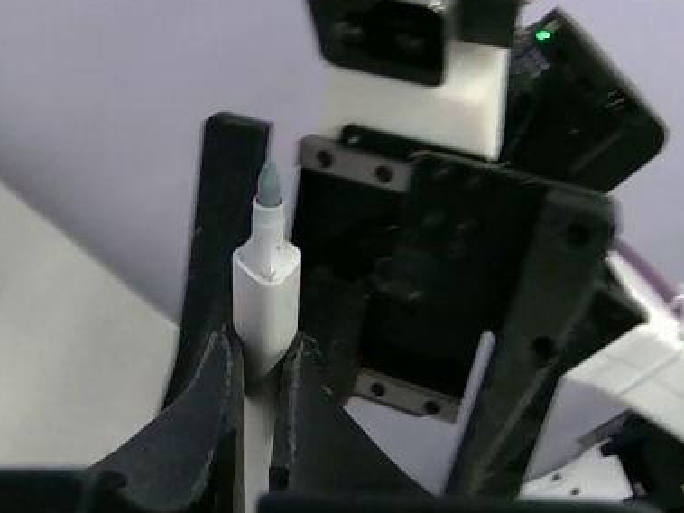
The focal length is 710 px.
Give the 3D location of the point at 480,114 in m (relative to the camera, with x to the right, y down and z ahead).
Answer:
(0.044, -0.045, 0.226)

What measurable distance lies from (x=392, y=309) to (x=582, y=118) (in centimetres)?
10.4

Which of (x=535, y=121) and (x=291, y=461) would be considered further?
(x=535, y=121)

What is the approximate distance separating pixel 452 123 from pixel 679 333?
0.747 feet

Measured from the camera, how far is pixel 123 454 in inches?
3.28

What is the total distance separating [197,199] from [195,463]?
15.0 centimetres

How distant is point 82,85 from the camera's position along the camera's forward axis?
0.713 meters

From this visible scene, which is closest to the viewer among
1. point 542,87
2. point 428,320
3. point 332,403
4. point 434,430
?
point 332,403

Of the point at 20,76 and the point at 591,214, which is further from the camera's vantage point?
the point at 20,76

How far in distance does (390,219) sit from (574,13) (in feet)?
1.602

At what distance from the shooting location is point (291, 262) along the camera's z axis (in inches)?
5.24

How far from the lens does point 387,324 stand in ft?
0.807

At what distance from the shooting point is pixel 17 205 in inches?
28.34

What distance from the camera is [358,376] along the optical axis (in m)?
0.254

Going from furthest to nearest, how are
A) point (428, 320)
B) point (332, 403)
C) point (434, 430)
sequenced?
point (434, 430), point (428, 320), point (332, 403)

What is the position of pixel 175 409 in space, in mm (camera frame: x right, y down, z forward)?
(-24, 22, 100)

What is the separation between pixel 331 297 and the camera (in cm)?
24.4

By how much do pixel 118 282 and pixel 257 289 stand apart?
67.3cm

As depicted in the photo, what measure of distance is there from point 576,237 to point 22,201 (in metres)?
0.664

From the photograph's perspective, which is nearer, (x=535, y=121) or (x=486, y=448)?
(x=486, y=448)

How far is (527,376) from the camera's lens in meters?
0.205

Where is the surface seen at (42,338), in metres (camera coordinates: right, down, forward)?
(-0.278, 0.077, 0.640)

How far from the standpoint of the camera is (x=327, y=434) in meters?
0.092
